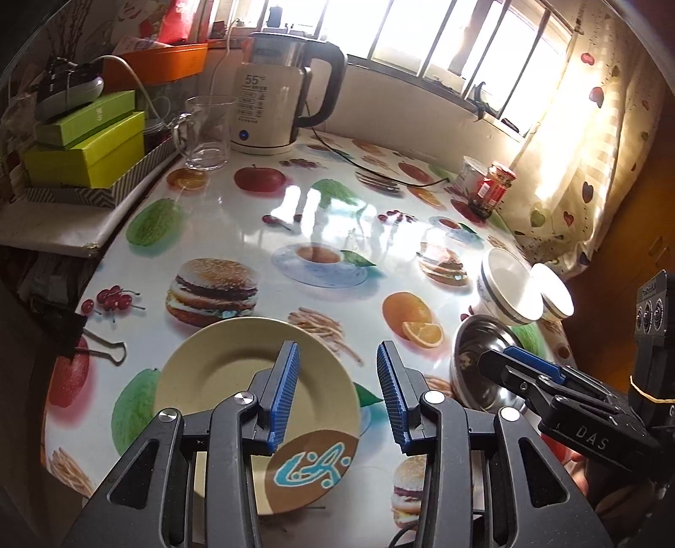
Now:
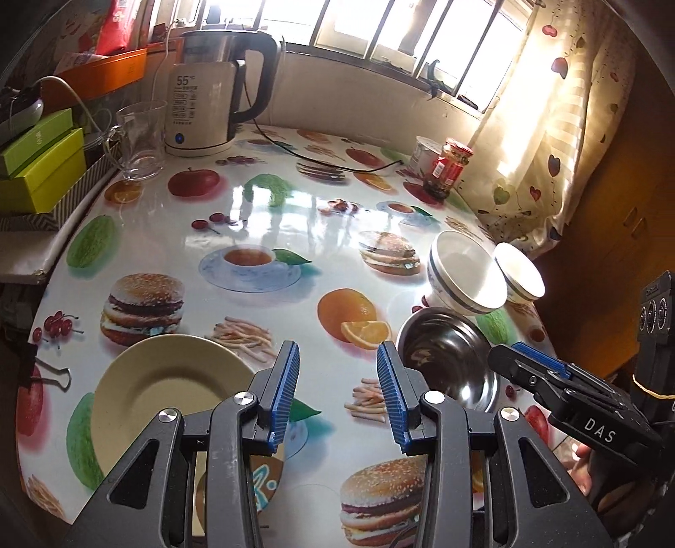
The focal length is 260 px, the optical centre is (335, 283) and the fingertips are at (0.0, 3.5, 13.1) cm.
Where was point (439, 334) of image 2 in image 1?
[485, 340]
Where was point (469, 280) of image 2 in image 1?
[511, 294]
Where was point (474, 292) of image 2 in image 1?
[514, 305]
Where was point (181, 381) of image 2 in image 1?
[260, 362]
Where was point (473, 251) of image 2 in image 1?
[516, 267]
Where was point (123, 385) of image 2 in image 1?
[195, 363]
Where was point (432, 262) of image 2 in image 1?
[483, 274]
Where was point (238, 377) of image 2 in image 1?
[321, 360]
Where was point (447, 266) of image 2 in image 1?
[495, 279]
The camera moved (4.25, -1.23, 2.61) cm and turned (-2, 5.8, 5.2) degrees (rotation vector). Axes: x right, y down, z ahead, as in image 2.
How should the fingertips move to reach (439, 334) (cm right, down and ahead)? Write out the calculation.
Same point in image 1: (485, 340)
Lens distortion: too large to triangulate
Estimated depth ≈ 25.6 cm
Right of the camera ≈ 11.0 cm
Down from the camera ≈ 5.5 cm
Offset = (right, down, depth) - fingertips = (11.0, 5.5, 25.6) - (0.0, 3.5, 13.1) = (11.0, 2.0, 12.5) cm
Would the fingertips close on that exact spot? no
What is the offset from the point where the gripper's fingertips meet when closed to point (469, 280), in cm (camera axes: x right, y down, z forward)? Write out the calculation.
Same point in image 1: (511, 294)
Lens distortion: too large to triangulate
Estimated depth ≈ 30.0 cm
Right of the camera ≈ 17.1 cm
Down from the camera ≈ -0.3 cm
Offset = (right, down, depth) - fingertips = (17.1, -0.3, 30.0) - (0.0, 3.5, 13.1) = (17.1, -3.8, 16.9) cm
Would the fingertips close on that exact spot? no
